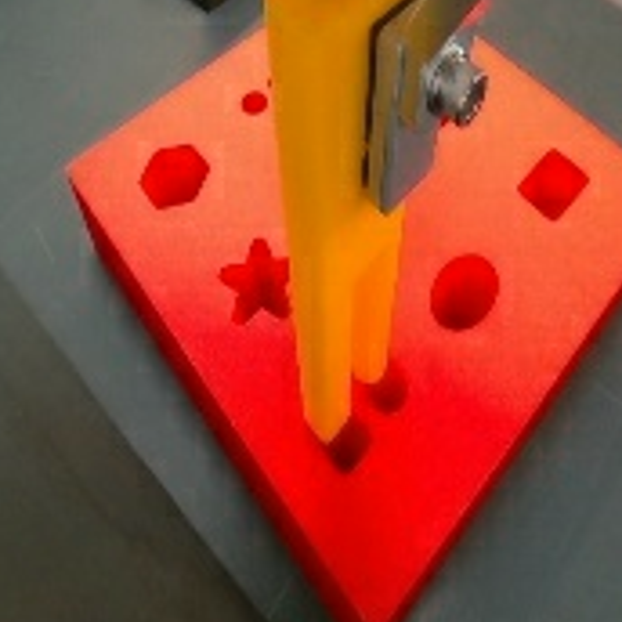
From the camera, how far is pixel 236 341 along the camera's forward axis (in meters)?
0.250

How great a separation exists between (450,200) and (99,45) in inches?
11.41

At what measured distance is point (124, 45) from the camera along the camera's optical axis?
42.1 cm

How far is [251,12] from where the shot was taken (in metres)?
0.436

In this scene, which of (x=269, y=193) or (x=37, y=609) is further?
(x=269, y=193)

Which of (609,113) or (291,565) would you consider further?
(609,113)

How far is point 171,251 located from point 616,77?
0.332 metres

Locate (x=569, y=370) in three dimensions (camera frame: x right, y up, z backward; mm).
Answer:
(123, -21, -266)

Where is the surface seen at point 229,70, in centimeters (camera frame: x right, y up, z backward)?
(-4.8, 10.6, -32.8)

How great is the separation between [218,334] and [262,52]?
149 mm

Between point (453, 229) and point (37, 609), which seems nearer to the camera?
point (37, 609)

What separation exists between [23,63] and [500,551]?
40.1 cm

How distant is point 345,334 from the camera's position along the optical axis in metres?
0.185

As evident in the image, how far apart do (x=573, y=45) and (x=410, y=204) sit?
0.227 metres

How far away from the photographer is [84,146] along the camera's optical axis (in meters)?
0.375

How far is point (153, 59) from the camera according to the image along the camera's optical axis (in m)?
0.412

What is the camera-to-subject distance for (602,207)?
278 mm

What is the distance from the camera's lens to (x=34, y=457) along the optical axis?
0.235 meters

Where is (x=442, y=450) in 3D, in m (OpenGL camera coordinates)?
(0.053, -0.041, -0.227)

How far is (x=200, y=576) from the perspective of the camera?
240 mm

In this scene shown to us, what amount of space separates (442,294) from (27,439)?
0.191 m

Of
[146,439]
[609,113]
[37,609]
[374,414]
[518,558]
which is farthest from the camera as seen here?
[609,113]

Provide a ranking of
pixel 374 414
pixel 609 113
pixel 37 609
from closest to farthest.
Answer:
pixel 37 609 → pixel 374 414 → pixel 609 113
